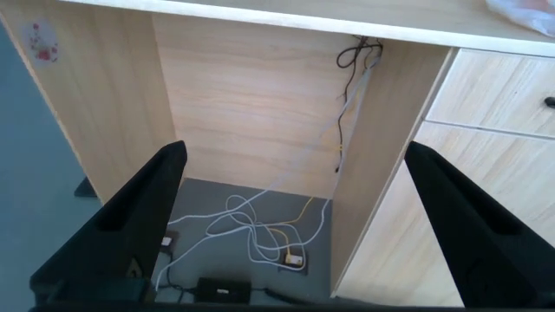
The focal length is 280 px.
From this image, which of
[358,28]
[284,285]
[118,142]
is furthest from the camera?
[284,285]

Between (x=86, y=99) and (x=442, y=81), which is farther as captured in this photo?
(x=86, y=99)

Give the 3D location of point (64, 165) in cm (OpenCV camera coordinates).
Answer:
(-106.0, 2.7, 141.3)

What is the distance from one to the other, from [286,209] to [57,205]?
1025 mm

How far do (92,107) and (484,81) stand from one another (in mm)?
815

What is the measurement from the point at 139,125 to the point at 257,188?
0.601m

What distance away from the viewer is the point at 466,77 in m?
0.424

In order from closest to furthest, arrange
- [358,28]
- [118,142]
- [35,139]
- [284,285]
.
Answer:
[358,28], [118,142], [284,285], [35,139]

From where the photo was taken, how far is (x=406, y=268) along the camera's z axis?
817 mm

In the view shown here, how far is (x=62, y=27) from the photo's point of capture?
1.924ft

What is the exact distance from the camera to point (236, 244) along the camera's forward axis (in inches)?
45.17

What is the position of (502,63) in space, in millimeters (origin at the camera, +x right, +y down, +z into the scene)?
(320, -137, 403)

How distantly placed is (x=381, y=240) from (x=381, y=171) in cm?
19.7

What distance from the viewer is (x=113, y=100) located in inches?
30.41

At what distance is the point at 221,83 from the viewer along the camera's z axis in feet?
3.277

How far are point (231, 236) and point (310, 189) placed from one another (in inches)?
15.79

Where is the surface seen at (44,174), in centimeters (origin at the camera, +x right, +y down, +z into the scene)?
(-113.1, 7.3, 137.7)

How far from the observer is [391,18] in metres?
0.410

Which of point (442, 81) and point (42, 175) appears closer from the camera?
point (442, 81)

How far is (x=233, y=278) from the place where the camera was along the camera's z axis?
41.84 inches

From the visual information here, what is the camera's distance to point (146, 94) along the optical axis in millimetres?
926

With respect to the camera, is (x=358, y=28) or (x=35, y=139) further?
(x=35, y=139)

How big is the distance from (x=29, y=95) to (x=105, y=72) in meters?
1.404
